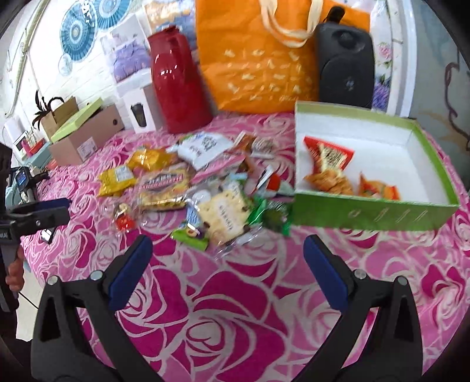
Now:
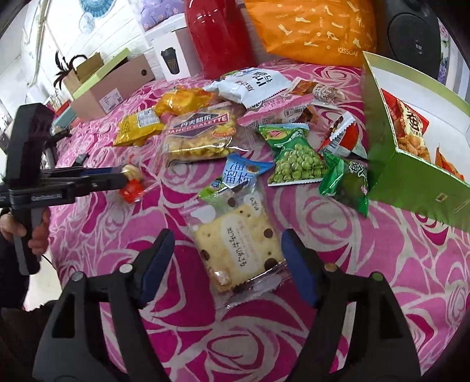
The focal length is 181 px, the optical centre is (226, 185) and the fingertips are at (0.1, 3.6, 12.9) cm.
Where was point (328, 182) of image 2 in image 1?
[253, 217]
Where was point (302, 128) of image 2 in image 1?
[239, 180]
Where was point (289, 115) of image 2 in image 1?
[228, 171]
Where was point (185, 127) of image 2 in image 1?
[152, 184]
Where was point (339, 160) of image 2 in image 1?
[262, 200]
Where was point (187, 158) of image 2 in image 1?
[156, 208]
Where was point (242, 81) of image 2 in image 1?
[194, 146]
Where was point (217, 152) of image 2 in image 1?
[177, 204]
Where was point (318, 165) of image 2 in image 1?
[250, 206]
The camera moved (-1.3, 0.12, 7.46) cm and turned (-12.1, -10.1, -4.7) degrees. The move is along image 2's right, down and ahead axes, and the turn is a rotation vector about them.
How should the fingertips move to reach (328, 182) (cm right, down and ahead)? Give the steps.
Match in image 1: (253, 217)
Lens distortion: too large to triangulate
Depth by eye ≈ 12.0 cm
Right of the camera ≈ 7.6 cm
Down from the camera ≈ -0.2 cm
From the fingertips = (right, down, depth) − fingertips = (7.6, -0.2, 12.0) − (0.1, 3.6, 12.9) = (7.5, -3.8, -0.9) cm
Would closing now pinch that exact spot? no
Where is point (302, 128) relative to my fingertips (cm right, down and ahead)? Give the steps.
Match in image 1: (239, 180)
Lens distortion: too large to triangulate
Depth by eye ≈ 16.1 cm
Right of the camera ≈ 7.4 cm
Down from the camera ≈ -5.5 cm
From the fingertips = (right, down, depth) − fingertips = (7.4, -5.5, 16.1) − (0.1, 3.6, 12.9) = (7.3, -9.1, 3.2) cm
Would closing now pinch that exact spot? no
